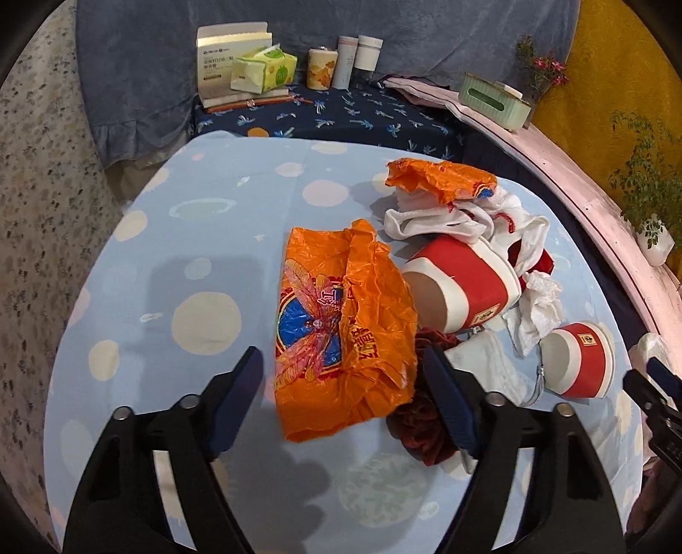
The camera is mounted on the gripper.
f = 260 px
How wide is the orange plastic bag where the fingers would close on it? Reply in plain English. I'd say 0.084 metres.
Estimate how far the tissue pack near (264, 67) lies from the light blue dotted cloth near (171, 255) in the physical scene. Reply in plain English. Around 0.469 metres.
